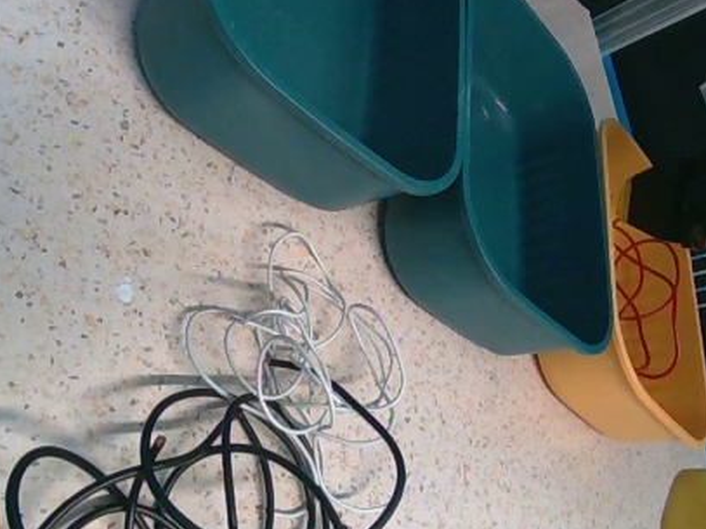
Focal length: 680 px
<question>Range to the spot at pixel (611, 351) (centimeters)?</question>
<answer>42.6 centimeters</answer>
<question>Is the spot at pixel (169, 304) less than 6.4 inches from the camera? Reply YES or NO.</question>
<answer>NO</answer>
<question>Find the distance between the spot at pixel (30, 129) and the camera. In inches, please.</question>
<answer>9.4 inches</answer>
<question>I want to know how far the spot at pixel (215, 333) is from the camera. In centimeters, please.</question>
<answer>27.7 centimeters</answer>
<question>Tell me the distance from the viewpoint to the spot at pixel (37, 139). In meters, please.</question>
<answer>0.240 meters</answer>
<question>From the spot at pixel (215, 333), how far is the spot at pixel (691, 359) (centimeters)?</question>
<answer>41.5 centimeters</answer>
